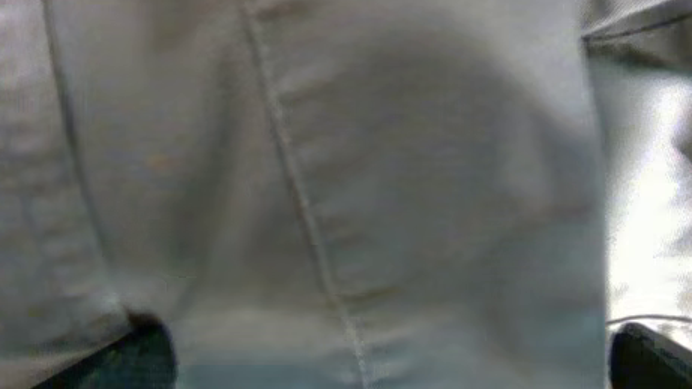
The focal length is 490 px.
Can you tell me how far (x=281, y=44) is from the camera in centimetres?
8.4

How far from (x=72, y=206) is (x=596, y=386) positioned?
0.358 ft

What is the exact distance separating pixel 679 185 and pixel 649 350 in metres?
0.030

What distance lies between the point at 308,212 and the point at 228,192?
0.015m

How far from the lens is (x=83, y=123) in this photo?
9.1 centimetres

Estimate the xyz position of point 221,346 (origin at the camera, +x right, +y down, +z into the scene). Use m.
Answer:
(-0.025, 0.030, 0.101)

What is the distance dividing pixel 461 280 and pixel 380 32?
0.049 meters

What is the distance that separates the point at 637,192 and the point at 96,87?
0.328 ft

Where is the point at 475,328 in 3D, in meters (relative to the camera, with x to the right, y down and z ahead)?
(0.026, 0.027, 0.097)

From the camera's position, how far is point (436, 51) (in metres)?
0.082

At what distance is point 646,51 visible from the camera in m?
0.080

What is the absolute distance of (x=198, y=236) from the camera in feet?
0.318

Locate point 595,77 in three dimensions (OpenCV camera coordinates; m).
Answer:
(0.044, -0.021, 0.081)

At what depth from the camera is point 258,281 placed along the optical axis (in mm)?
97

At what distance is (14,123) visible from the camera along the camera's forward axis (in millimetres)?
91

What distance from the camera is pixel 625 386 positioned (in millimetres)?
87

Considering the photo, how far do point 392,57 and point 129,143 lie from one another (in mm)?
50

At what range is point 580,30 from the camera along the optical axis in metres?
0.082
